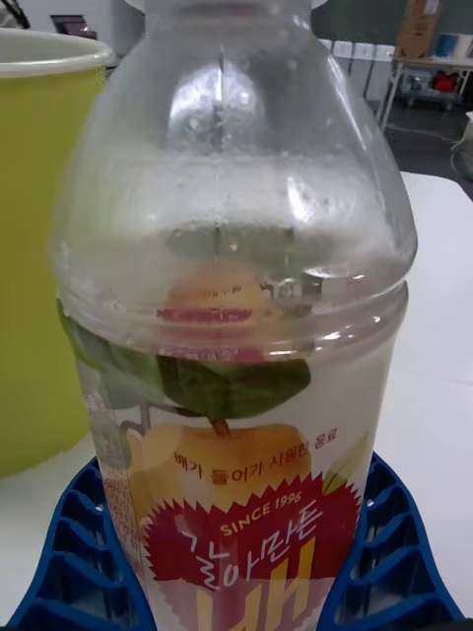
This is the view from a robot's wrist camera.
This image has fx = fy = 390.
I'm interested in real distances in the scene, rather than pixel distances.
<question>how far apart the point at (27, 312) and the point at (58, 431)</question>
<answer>4.0 inches</answer>
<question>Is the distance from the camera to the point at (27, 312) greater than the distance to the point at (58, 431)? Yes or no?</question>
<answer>no</answer>
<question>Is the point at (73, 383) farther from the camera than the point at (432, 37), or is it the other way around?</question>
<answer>the point at (432, 37)</answer>
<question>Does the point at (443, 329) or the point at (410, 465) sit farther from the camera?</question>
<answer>the point at (443, 329)</answer>
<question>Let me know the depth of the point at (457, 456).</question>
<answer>11.0 inches</answer>
